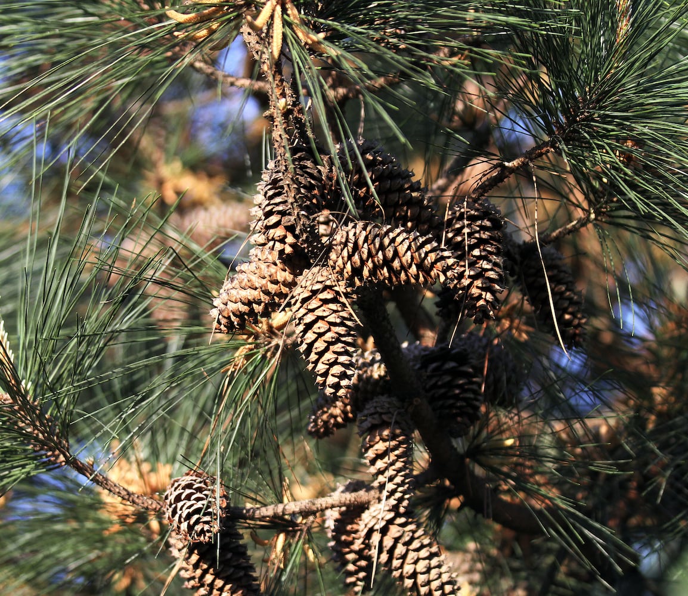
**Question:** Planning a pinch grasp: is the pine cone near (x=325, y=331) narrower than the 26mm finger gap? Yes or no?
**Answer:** No

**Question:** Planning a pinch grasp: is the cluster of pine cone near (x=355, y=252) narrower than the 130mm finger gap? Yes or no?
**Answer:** No

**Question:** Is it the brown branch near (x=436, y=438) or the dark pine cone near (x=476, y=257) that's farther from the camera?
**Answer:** The brown branch

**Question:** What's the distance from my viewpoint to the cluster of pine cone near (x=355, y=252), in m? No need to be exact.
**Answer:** 0.77m

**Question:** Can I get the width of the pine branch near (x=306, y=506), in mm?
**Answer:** 11mm

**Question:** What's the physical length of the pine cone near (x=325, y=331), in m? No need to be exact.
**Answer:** 0.09m

